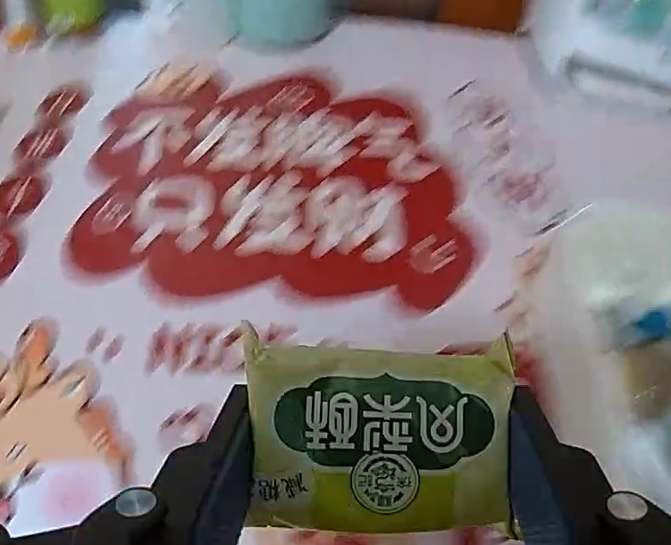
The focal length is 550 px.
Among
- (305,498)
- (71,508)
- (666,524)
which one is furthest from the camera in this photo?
(71,508)

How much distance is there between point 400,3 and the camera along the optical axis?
2.228ft

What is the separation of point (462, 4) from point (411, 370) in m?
0.68

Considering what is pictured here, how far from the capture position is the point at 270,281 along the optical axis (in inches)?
15.12

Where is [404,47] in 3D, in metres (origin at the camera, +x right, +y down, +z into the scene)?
(0.079, -0.267, 0.613)

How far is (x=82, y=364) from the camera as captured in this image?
0.33 metres

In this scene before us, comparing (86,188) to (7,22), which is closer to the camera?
(86,188)

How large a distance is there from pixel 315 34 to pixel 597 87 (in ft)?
1.08

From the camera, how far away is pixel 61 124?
0.47 metres

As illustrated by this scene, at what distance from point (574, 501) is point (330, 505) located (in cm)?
5.0

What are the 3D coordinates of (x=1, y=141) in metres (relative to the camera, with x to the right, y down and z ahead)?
(-0.328, -0.124, 0.454)

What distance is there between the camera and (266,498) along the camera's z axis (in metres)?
0.11

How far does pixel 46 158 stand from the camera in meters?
0.44

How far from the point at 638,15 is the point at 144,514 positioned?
2.113 ft

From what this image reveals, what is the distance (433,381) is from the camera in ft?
0.36

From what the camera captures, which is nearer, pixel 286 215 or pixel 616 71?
pixel 286 215

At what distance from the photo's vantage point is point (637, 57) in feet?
1.62

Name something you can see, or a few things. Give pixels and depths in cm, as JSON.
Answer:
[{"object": "green snack packet", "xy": [378, 433], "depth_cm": 10.8}, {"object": "printed tablecloth", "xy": [110, 299], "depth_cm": 36.1}]
